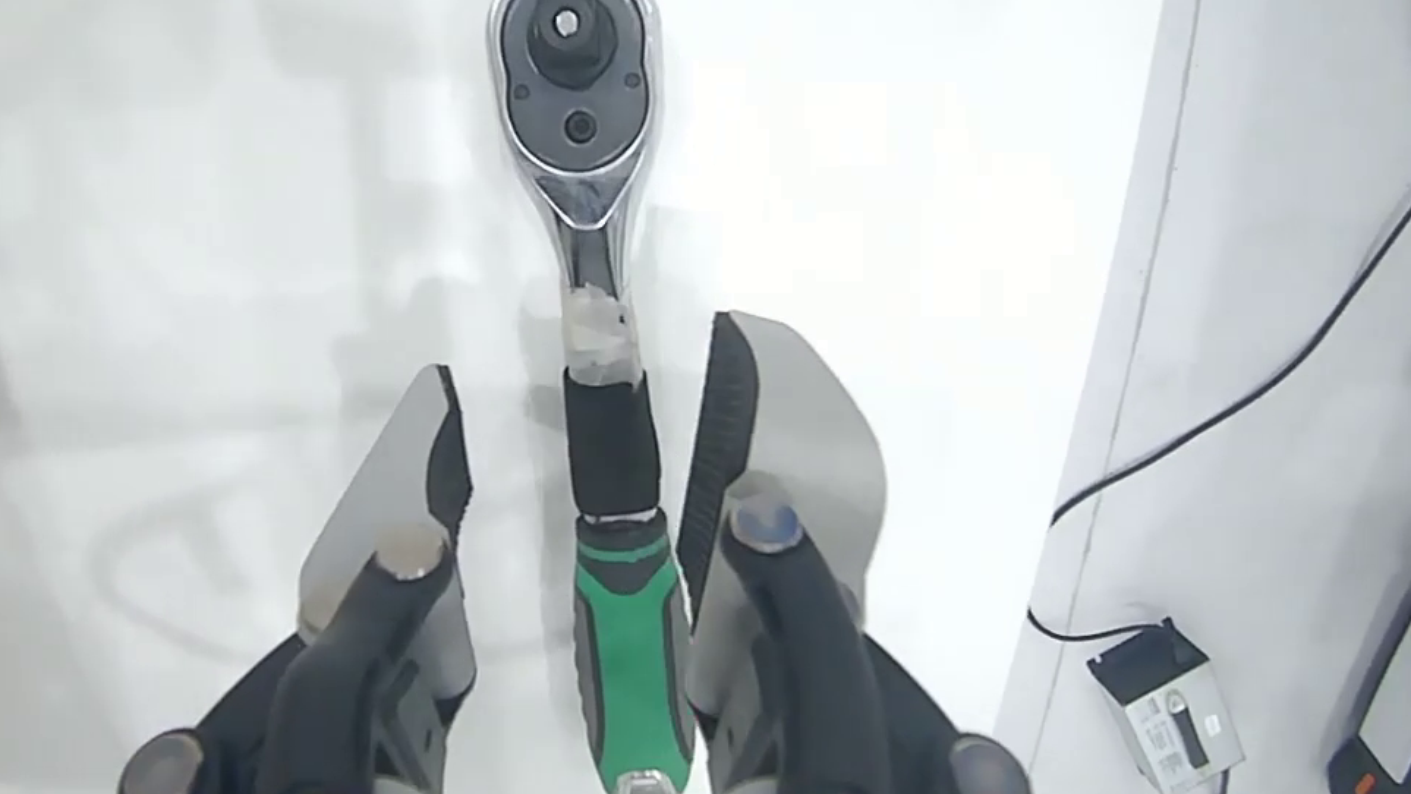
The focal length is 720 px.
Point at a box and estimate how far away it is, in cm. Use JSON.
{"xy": [1165, 702], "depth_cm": 87.8}
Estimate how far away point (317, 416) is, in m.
0.175
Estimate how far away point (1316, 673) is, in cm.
97.3
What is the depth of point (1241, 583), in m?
0.906
